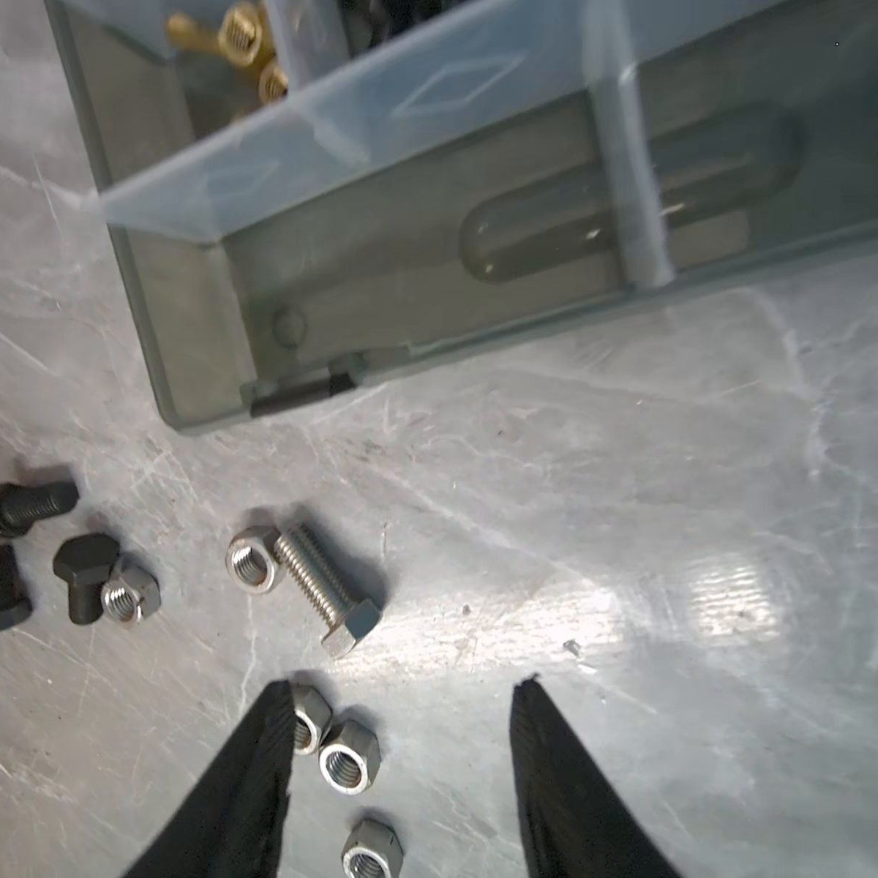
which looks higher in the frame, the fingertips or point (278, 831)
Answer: the fingertips
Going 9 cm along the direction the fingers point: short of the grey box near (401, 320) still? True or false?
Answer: true
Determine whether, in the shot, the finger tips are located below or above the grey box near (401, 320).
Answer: below
